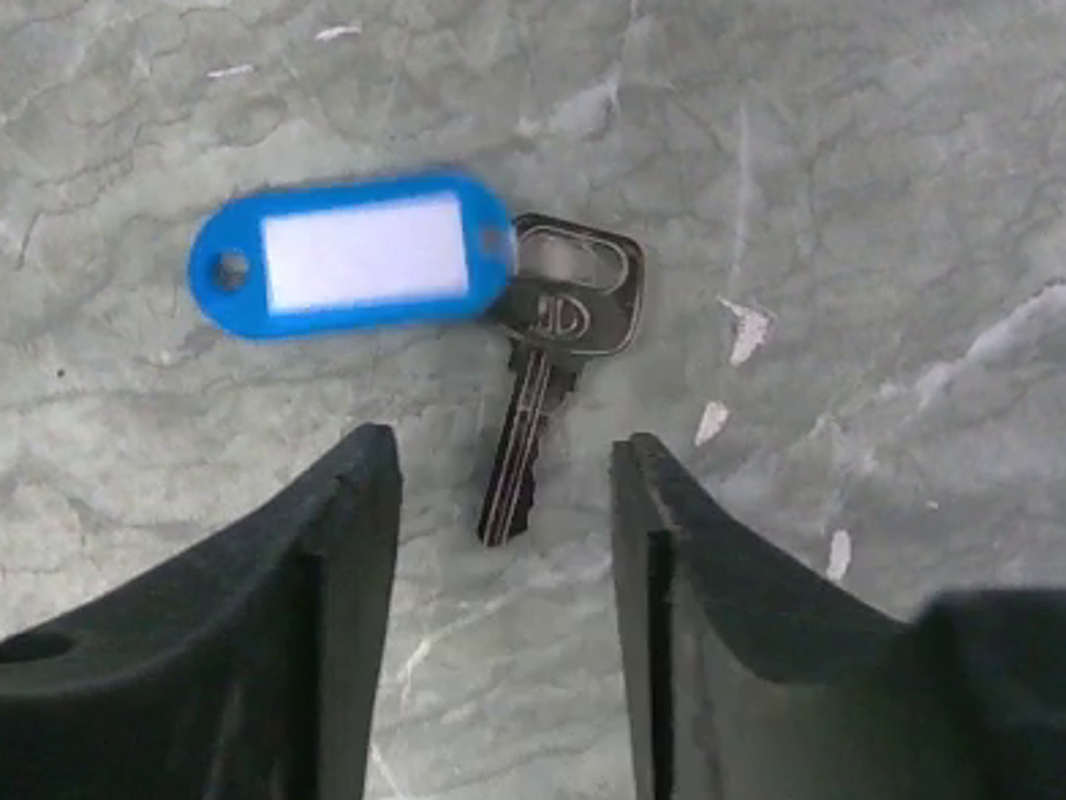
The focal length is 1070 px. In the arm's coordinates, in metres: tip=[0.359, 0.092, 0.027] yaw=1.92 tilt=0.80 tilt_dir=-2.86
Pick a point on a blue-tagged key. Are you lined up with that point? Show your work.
Blue-tagged key: pixel (352, 254)
Where the gripper would land if lowered straight down: (519, 418)
Gap right in the picture ≈ -0.026 m
Gap up in the picture ≈ 0.026 m
Picture right, in the arm's axes = (cos(yaw), sin(yaw)) = (cos(1.92), sin(1.92)) = (-0.342, 0.940)
Picture up, in the arm's axes = (-sin(yaw), cos(yaw)) = (-0.940, -0.342)
Move = gap right × picture right + gap up × picture up = -0.026 × (-0.342, 0.940) + 0.026 × (-0.940, -0.342) = (-0.016, -0.033) m
New position = tip + move = (0.359, 0.092) + (-0.016, -0.033) = (0.343, 0.059) m
Length of the move = √((-0.016)² + (-0.033)²) = 0.037 m
Lined up (within 0.02 m)? 0.037 ≥ 0.02, so no
